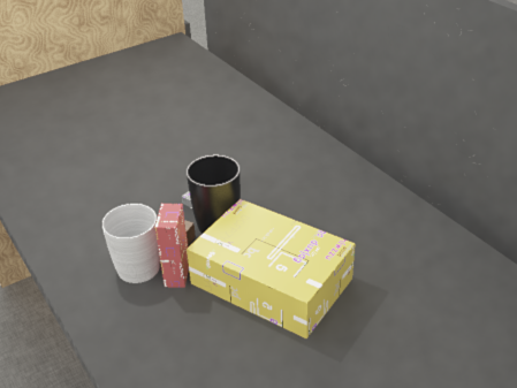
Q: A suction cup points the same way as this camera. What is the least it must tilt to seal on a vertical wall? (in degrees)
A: about 38 deg
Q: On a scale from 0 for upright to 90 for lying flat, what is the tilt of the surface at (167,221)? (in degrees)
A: about 89 deg
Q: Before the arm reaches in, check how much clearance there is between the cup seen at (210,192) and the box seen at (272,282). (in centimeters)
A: about 0.7 centimetres
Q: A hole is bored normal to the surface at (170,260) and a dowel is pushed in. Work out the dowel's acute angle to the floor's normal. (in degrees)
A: about 90 deg
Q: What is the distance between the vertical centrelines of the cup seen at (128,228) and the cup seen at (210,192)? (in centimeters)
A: about 16.4 centimetres
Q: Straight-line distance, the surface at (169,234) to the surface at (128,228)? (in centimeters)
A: about 12.9 centimetres
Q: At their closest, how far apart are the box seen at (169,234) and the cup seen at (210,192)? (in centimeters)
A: about 6.1 centimetres
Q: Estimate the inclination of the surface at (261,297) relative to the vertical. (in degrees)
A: about 0 deg
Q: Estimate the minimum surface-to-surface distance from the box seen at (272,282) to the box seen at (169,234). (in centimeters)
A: about 0.9 centimetres
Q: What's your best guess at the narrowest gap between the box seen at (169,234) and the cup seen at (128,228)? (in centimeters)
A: about 0.9 centimetres
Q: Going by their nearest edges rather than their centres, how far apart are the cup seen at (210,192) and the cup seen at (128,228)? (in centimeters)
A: about 7.9 centimetres
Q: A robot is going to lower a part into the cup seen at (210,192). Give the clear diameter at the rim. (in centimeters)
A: about 8.4 centimetres
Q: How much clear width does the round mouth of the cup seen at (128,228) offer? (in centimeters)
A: about 8.0 centimetres
